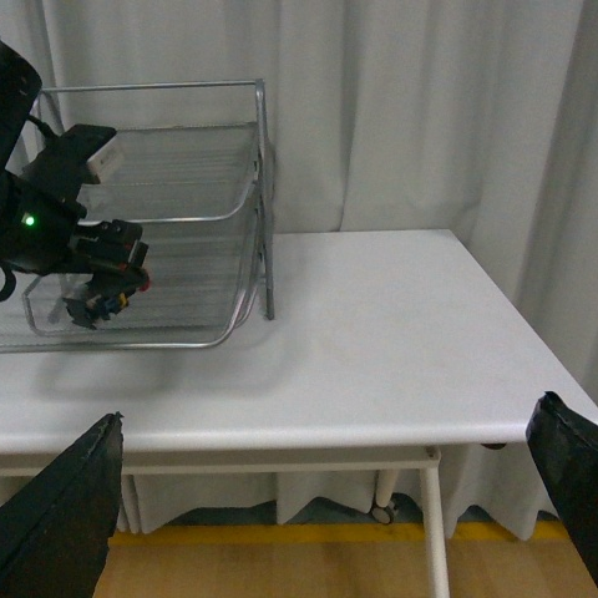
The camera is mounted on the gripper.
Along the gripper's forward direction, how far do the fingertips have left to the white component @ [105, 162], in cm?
28.1 cm
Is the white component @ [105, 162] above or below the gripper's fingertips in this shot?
above
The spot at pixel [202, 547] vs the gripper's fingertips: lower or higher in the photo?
lower
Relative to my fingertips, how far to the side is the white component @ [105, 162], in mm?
left 123 mm
